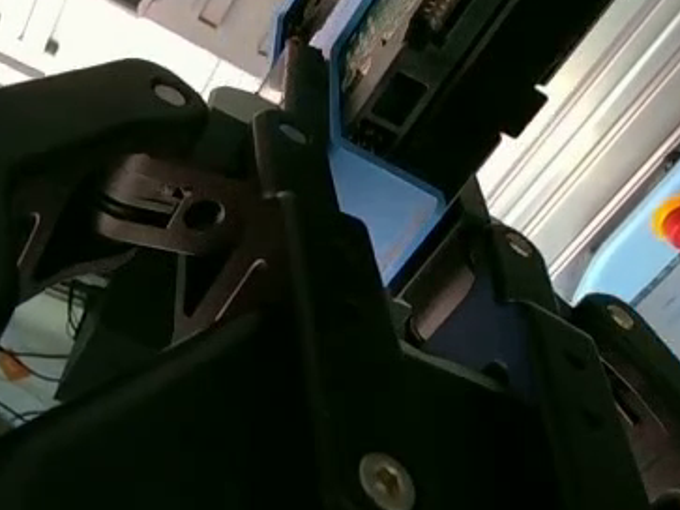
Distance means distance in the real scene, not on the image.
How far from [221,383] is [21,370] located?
1640 millimetres

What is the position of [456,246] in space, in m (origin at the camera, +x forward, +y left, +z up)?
(0.138, -0.021, 0.002)

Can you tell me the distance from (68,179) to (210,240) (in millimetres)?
26

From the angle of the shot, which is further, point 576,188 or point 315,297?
point 576,188

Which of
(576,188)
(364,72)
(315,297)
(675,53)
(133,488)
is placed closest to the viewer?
(133,488)

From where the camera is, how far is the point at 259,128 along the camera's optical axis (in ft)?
0.38

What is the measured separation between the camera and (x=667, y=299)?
1.813 feet

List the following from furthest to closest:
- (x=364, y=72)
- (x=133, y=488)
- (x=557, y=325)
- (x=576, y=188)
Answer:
(x=576, y=188)
(x=364, y=72)
(x=557, y=325)
(x=133, y=488)

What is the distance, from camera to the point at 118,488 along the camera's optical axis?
6.4 centimetres

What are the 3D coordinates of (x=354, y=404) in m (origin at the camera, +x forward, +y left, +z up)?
(0.076, -0.001, -0.015)

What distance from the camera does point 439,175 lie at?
0.14 metres

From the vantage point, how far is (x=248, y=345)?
0.279 feet

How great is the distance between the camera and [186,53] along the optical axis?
0.47m

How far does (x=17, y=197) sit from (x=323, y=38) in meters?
0.10

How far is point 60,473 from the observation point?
6.3 cm

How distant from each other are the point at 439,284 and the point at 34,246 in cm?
7.1

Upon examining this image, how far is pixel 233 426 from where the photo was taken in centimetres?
7.5

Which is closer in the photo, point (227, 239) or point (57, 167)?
point (57, 167)

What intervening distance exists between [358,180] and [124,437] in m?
0.08

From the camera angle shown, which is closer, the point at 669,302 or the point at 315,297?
the point at 315,297

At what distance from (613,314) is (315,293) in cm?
6.4

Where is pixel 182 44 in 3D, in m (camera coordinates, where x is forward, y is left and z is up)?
(0.463, 0.101, 0.135)

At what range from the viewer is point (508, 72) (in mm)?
132
